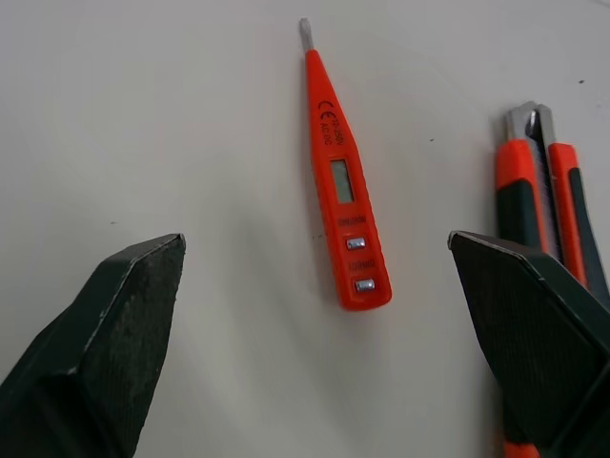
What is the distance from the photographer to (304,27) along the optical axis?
160mm

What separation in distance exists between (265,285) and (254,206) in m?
0.03

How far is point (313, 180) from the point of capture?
0.14m

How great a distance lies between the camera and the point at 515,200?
136 millimetres

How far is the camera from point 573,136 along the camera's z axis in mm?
146

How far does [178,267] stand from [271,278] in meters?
0.04

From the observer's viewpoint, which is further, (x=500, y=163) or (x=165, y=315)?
(x=500, y=163)

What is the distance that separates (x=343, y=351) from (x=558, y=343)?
2.82 inches

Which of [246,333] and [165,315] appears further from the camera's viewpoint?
[246,333]

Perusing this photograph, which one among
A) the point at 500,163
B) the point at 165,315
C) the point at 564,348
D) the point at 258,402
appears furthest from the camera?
the point at 500,163

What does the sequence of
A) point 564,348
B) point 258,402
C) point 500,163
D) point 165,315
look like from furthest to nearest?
point 500,163 → point 258,402 → point 165,315 → point 564,348

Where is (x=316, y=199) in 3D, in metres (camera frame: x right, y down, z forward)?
(0.004, -0.010, 0.138)

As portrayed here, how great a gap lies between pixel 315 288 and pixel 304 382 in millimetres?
30

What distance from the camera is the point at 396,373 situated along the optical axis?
0.12 m

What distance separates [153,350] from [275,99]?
10.7cm

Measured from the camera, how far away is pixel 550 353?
2.45 inches

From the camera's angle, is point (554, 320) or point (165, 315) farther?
point (165, 315)

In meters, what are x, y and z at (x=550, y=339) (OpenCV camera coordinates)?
(0.041, 0.019, 0.062)

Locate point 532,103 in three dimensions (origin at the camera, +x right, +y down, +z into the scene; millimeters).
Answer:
(92, -50, 151)

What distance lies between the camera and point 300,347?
123mm

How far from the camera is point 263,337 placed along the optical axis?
12.4 cm

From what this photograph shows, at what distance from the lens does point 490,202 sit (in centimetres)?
13.9
